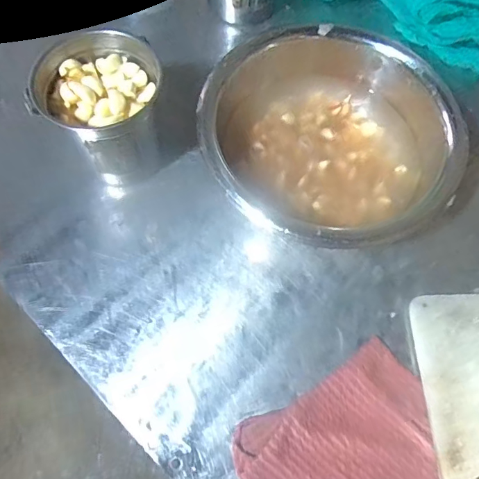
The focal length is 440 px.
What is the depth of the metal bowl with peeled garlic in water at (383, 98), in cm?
53.2
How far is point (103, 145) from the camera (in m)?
0.446
